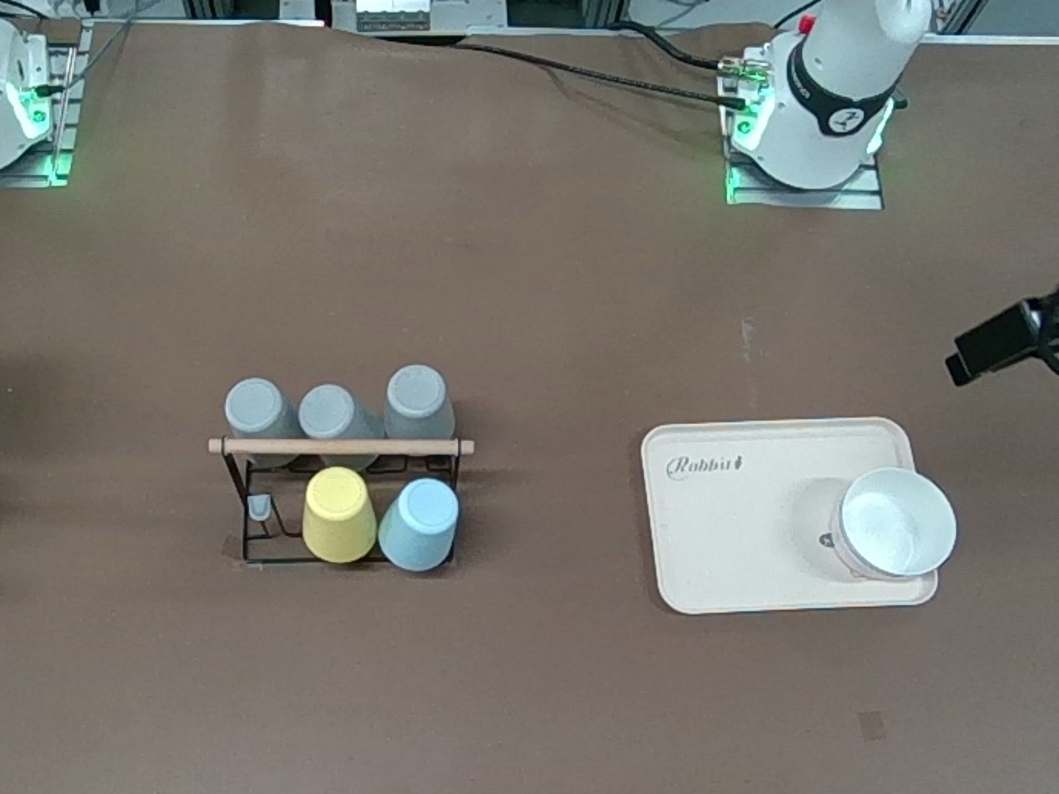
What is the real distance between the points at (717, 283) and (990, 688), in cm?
54.7
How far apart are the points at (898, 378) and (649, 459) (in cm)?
31.7
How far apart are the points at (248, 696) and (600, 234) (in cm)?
70.4
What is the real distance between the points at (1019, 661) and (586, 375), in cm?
55.6
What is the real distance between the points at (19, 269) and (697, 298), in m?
0.827
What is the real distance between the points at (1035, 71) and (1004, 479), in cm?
60.0
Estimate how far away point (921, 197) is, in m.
1.258
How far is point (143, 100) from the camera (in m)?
1.311
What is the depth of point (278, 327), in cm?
120.4
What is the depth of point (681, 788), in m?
1.027
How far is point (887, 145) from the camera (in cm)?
128.0
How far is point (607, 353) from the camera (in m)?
1.189
